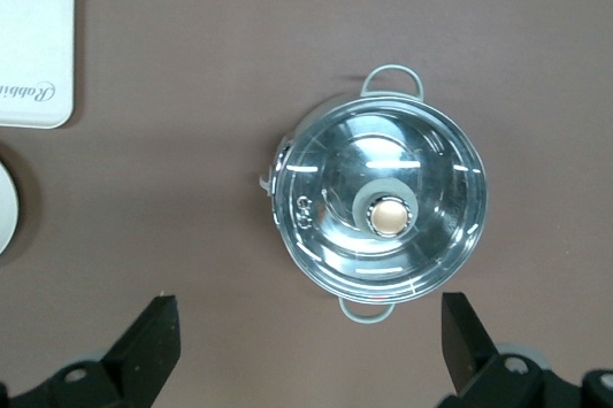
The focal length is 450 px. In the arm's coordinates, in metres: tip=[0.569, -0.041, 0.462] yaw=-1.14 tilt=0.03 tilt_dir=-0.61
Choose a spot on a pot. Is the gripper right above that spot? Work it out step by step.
Pot: at (374, 184)
Going straight down, the gripper lands at: (319, 155)
Offset right in the image ≈ 0.059 m
Offset up in the image ≈ -0.020 m
Image right, in the arm's axes = (cos(yaw), sin(yaw)) = (cos(-1.14), sin(-1.14)) = (0.418, -0.909)
Image up, in the arm's axes = (-sin(yaw), cos(yaw)) = (0.909, 0.418)
Move = offset right · image right + offset up · image up = 0.059 · (0.418, -0.909) + (-0.020) · (0.909, 0.418) = (0.006, -0.062) m
Target = tip + move = (0.569, -0.041) + (0.006, -0.062) = (0.575, -0.103) m
Distance to move = √(0.006² + (-0.062)²) = 0.062 m
Lined up (within 0.02 m)? 0.062 ≥ 0.02, so no
